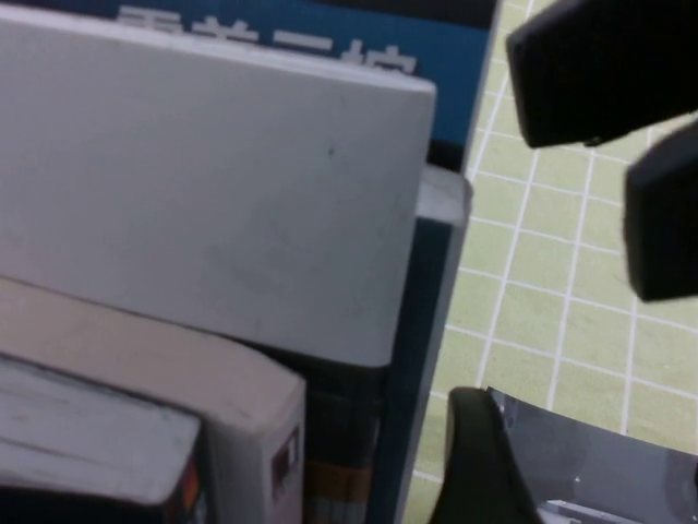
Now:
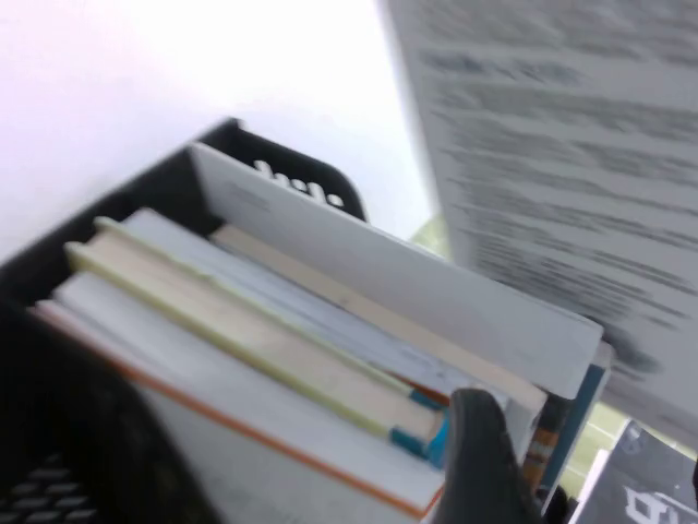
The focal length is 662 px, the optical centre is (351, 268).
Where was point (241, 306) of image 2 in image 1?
out of view
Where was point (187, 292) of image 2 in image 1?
out of view
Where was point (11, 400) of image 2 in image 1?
out of view
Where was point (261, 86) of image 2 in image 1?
out of view
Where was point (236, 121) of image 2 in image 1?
out of view
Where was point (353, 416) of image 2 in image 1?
out of view
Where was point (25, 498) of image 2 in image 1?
out of view
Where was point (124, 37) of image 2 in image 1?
out of view
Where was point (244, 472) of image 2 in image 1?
out of view
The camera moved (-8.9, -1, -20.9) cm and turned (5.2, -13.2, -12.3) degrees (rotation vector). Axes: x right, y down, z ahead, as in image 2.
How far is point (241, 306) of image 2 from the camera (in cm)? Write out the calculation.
Match in image 1: out of view, so can't triangulate
Depth by eye ≈ 28.4 cm
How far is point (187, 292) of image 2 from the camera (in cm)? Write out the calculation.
Match in image 1: out of view, so can't triangulate
Depth by eye ≈ 28.9 cm
